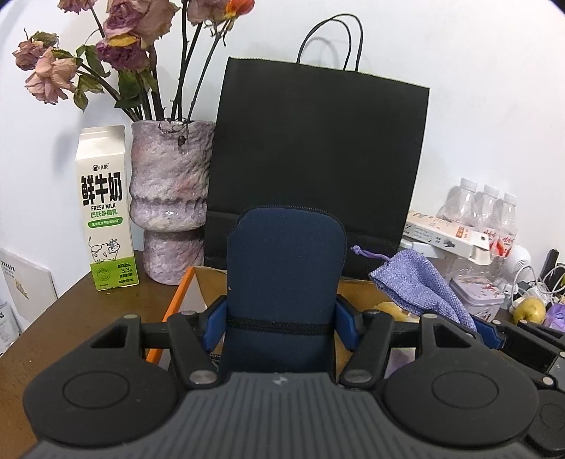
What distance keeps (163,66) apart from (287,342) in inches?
18.40

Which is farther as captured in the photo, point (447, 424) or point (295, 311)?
point (295, 311)

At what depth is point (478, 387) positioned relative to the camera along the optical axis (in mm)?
44

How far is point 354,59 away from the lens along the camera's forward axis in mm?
338

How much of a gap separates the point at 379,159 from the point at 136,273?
14.52 inches

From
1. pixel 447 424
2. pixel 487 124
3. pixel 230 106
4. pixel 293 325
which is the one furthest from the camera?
pixel 487 124

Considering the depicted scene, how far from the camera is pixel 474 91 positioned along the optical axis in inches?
12.77

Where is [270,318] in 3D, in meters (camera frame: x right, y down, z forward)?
(-0.005, 0.043, 0.131)

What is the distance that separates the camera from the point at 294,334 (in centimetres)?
12.9

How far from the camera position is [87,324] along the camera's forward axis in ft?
0.845

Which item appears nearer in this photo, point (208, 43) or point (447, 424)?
point (447, 424)

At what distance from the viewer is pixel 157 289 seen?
357 millimetres

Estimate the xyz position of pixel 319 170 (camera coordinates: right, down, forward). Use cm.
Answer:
(4.5, -7.7, 30.0)

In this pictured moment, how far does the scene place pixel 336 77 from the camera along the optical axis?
10.30 inches

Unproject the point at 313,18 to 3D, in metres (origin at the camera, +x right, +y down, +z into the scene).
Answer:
(0.052, -0.349, 0.314)

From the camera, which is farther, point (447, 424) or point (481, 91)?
point (481, 91)

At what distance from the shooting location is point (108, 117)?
393 millimetres

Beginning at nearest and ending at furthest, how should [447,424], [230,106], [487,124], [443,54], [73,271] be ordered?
[447,424], [230,106], [443,54], [487,124], [73,271]

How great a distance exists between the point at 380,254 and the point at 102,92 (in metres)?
0.424

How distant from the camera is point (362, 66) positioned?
341 mm

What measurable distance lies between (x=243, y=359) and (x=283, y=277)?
0.161 feet

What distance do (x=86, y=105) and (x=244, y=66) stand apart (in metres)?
0.210

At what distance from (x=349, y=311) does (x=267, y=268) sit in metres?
0.047
